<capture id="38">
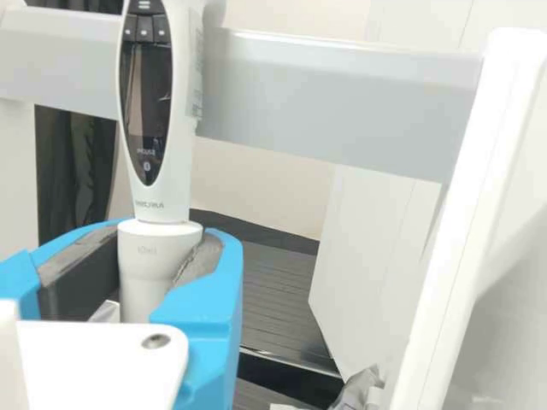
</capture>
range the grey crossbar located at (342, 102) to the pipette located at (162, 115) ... 8 cm.
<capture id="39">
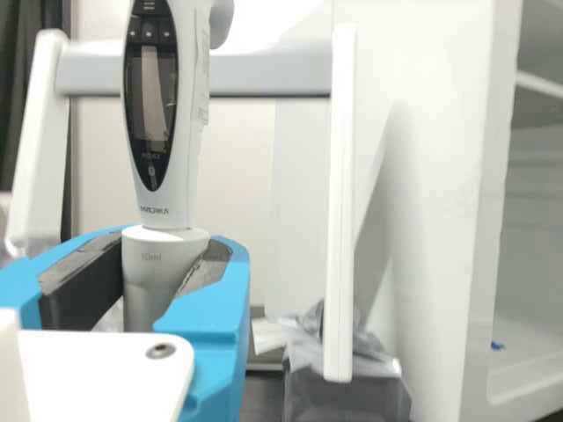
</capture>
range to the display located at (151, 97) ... 11 cm.
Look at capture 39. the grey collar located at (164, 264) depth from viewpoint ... 11 cm.
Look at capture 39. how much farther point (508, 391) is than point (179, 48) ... 25 cm.
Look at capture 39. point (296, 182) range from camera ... 54 cm.
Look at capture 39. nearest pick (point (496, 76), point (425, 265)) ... Point (496, 76).
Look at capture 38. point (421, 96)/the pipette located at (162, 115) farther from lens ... Point (421, 96).
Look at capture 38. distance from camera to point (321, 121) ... 16 cm.
